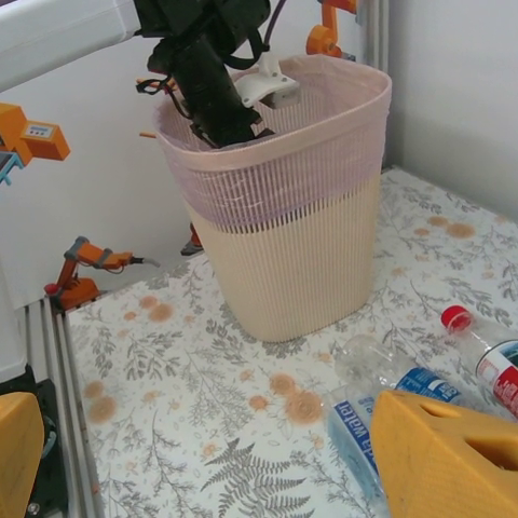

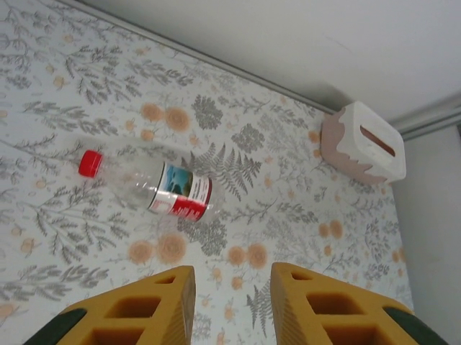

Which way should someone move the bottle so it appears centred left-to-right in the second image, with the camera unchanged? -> right
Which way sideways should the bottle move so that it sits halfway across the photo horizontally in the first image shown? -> left
